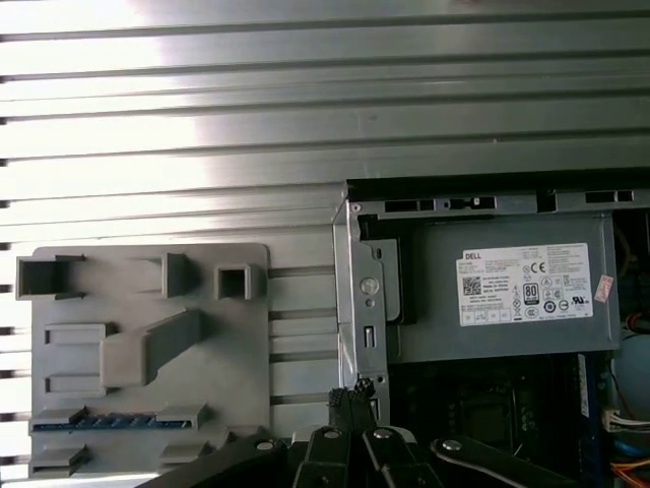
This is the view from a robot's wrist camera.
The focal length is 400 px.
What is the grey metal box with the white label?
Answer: It is a Dell computer power supply.
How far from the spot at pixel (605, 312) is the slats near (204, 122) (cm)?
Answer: around 35.2 cm
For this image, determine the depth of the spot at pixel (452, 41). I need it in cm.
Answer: around 38.8 cm
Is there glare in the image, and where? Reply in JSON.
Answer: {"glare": true, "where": "metal surface on the left"}
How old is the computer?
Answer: Can't tell from the photo.
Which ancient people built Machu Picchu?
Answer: The Inca
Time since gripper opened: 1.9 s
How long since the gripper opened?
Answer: 1.9 seconds
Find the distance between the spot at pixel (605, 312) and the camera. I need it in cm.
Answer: around 22.8 cm
